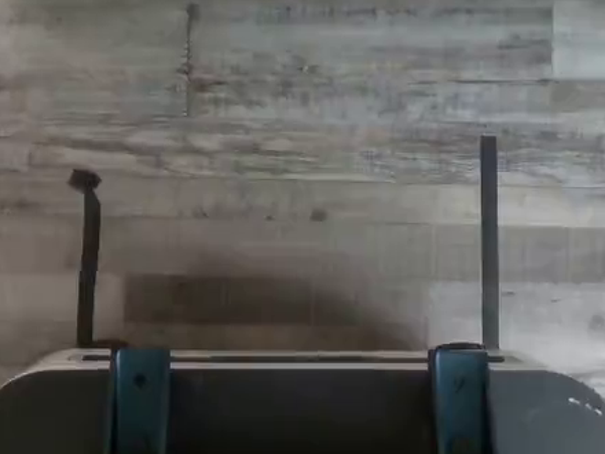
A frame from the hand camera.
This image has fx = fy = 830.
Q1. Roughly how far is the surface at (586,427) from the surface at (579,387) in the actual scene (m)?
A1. 0.031 m

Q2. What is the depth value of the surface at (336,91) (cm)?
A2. 95.9 cm

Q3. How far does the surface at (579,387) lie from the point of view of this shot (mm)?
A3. 656 mm

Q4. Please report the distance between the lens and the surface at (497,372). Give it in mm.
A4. 650 mm

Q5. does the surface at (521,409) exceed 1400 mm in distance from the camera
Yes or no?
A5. no

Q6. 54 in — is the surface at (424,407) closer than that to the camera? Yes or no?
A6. yes

